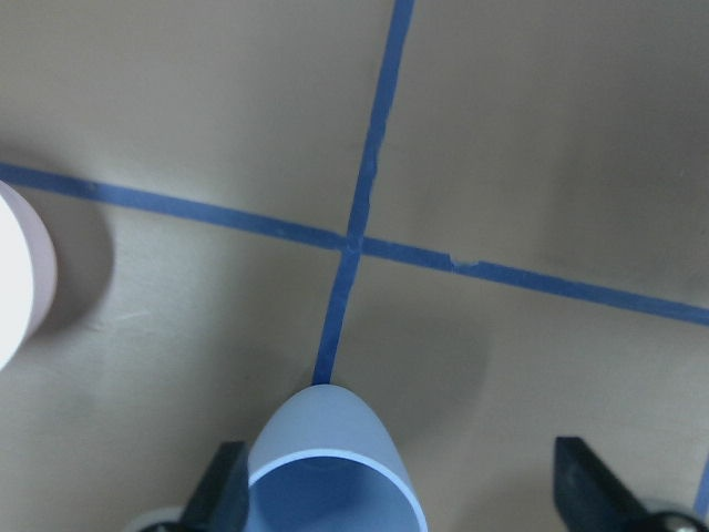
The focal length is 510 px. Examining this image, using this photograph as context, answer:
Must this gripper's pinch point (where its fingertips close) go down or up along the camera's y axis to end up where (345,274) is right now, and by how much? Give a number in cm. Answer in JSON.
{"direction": "up", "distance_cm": 5.4}

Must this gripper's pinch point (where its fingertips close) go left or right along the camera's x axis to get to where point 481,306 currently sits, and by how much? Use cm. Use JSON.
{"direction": "right", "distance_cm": 5.7}

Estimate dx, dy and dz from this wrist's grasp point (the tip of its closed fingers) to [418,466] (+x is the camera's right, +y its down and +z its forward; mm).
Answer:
(23, 58, 139)

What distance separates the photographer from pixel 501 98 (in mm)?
275

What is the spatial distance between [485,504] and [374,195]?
0.193 m

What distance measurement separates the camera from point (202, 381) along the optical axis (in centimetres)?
28.5

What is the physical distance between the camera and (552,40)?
27.3 cm

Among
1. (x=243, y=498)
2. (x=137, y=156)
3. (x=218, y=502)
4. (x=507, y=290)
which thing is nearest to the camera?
(x=218, y=502)

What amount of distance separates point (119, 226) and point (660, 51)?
1.000 ft

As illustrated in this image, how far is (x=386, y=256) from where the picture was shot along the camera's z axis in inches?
11.11

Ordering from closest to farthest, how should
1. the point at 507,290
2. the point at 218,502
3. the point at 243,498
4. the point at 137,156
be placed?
1. the point at 218,502
2. the point at 243,498
3. the point at 137,156
4. the point at 507,290

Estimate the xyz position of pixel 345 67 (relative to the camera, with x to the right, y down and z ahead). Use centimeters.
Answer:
(-0.6, -10.5, 26.8)

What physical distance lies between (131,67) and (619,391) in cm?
32.3

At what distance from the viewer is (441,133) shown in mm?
275

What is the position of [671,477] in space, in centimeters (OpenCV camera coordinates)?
(19.1, 12.7, 31.0)

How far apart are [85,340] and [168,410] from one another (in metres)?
0.058

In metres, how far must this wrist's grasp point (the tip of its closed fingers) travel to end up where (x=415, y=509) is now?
0.044

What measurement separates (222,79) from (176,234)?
8.4cm

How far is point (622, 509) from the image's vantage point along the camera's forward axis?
11.0 centimetres

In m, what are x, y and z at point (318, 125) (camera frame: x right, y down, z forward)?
(-0.021, -0.075, 0.271)

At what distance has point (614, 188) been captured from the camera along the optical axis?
0.285 meters

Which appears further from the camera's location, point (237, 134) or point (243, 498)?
point (237, 134)

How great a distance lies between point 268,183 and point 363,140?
0.182 ft

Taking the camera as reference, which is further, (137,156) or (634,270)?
(634,270)

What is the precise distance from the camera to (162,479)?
0.291 meters

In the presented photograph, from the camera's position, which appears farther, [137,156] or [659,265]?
[659,265]

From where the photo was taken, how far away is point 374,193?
27.7cm
